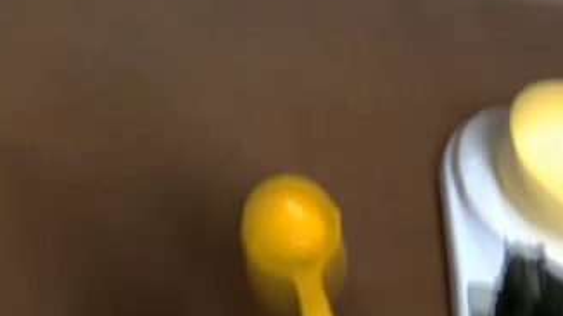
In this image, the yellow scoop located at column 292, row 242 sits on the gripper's right.
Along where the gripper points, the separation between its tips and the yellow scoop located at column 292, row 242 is 22.7 cm.
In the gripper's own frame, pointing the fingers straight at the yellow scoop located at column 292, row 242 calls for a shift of 3.8 cm right and 18.9 cm down.
